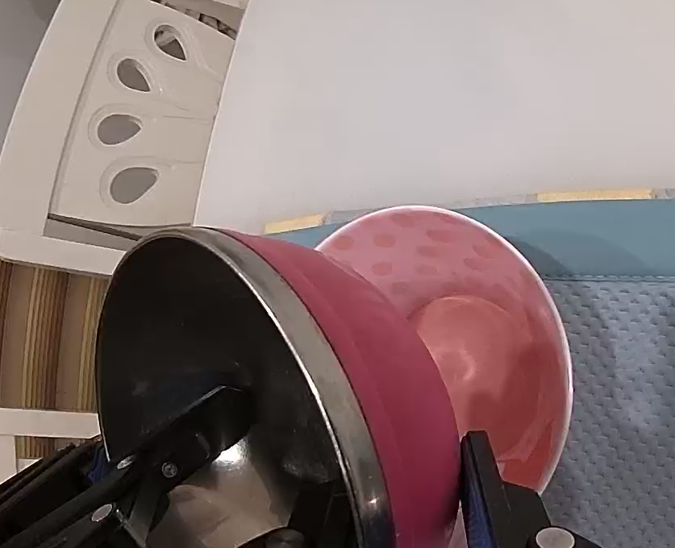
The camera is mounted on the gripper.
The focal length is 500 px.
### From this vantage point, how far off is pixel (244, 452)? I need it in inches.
approximately 6.5 inches

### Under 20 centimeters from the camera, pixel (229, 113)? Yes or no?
no

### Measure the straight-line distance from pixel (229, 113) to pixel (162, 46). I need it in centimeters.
approximately 16.9 centimeters

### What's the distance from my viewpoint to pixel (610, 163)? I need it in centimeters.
approximately 19.1 centimeters

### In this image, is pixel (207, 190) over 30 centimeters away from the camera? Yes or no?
yes

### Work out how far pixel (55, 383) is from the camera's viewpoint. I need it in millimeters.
approximately 1243 millimeters

